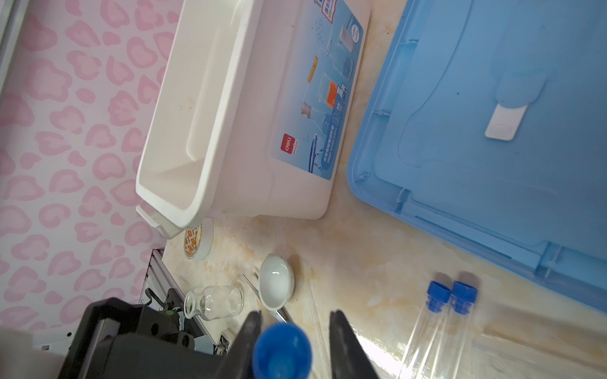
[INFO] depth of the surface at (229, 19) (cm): 38.6
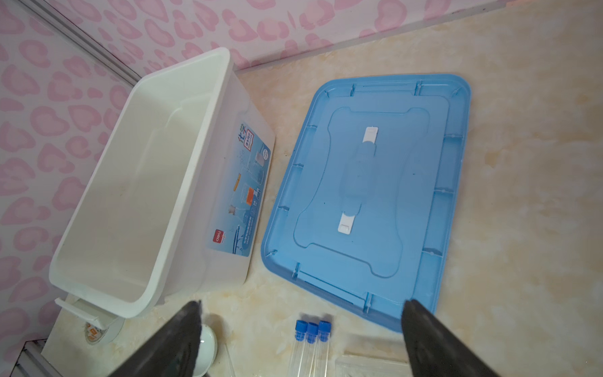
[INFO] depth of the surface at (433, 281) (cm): 26.4
